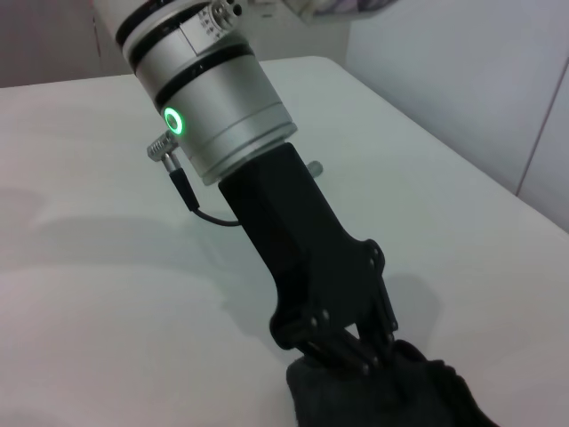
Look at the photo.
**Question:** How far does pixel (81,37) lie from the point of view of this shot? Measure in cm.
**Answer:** 140.4 cm

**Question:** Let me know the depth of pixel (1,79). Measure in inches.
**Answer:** 48.6 in

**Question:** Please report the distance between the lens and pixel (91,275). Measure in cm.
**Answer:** 41.8 cm

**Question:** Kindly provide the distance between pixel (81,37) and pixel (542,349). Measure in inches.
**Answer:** 53.6 in

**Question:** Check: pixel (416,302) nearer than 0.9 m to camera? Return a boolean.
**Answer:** True

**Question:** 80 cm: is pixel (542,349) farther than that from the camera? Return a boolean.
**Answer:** False

